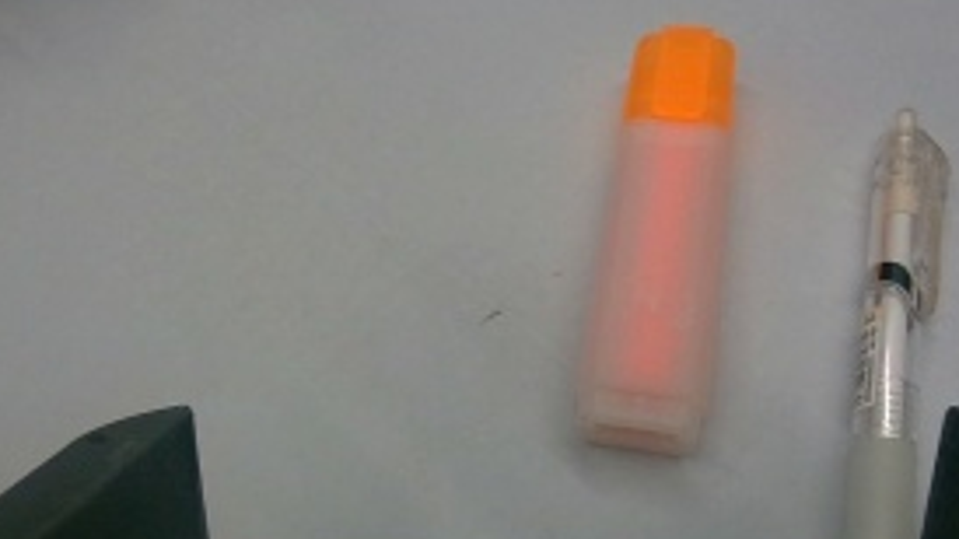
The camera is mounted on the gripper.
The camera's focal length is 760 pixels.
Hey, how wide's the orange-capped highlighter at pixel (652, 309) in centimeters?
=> 2.4 cm
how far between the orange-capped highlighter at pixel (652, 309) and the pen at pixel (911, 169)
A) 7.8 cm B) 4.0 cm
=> A
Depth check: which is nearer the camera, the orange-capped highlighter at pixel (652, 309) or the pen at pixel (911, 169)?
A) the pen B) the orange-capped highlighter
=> B
